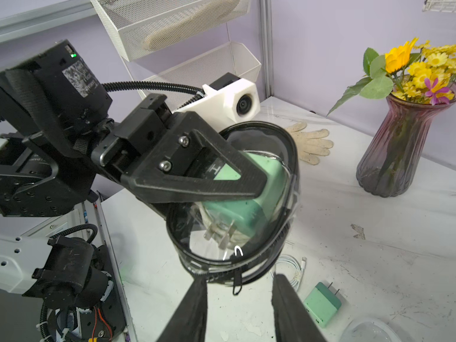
Prompt: The black-rimmed case near column 248, row 245 sideways from the fingers: how far? In meters, please.
Response: right by 0.006

Prompt: what in-plane offset gets the end effector aligned with the mint-green charger near column 243, row 211 in the wrist cam view
In meters, please.
Response: right by 0.002, then up by 0.020

Prompt: How far above or below the gripper's pointing line is the black-rimmed case near column 248, row 245 in the wrist camera image? In meters, please.
Response: up by 0.007

